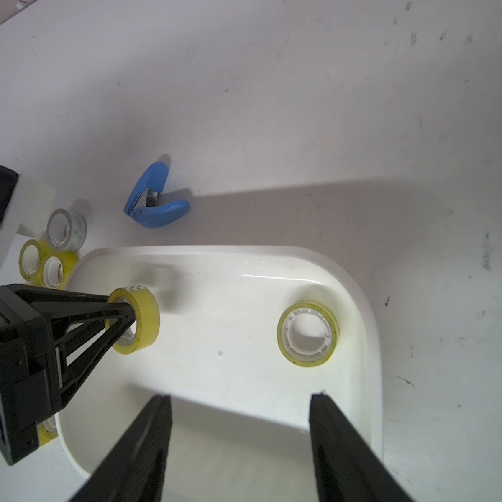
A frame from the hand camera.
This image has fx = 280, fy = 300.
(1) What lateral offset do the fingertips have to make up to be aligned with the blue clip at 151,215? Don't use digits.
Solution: left by eight centimetres
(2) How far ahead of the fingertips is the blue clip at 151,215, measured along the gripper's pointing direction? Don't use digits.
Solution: nineteen centimetres
